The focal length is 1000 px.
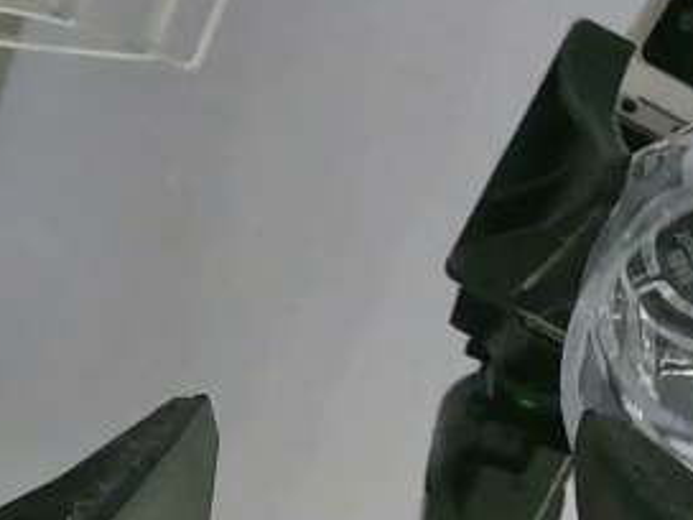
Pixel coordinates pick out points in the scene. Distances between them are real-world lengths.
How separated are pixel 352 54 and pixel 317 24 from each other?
3.6 centimetres

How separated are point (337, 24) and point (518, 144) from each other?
503 mm

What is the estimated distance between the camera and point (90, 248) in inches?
32.74

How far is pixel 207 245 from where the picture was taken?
82.7 cm

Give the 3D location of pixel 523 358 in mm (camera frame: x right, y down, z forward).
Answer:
(73, 40, 402)

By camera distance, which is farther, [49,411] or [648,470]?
[49,411]

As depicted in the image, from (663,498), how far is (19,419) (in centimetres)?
83.1

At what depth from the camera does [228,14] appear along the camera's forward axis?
31.28 inches

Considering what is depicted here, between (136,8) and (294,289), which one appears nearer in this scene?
(136,8)

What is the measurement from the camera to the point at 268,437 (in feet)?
2.800

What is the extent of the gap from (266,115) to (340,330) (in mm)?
185

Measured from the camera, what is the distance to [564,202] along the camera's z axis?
273 millimetres

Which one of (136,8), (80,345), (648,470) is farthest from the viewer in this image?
(80,345)

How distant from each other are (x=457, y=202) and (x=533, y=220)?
52.7 centimetres

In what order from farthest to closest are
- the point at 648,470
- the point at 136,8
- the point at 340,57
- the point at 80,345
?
1. the point at 80,345
2. the point at 340,57
3. the point at 136,8
4. the point at 648,470

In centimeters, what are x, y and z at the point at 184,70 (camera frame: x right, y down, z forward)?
(-12.5, -14.7, 79.2)

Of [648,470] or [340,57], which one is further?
[340,57]

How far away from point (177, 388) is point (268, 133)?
0.751 feet

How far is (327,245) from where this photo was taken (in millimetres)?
822

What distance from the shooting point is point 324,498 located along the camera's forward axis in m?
0.862

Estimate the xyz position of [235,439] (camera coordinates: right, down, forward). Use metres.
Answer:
(-0.094, 0.154, 0.855)

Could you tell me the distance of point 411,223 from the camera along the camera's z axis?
815 mm

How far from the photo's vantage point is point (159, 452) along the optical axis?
116 mm
